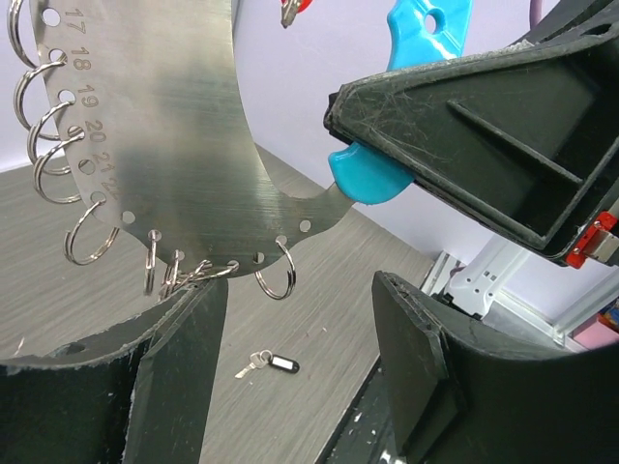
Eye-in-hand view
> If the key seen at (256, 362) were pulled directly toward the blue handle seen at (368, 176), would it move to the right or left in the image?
right
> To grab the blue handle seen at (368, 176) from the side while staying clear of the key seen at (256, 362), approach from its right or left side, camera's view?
right
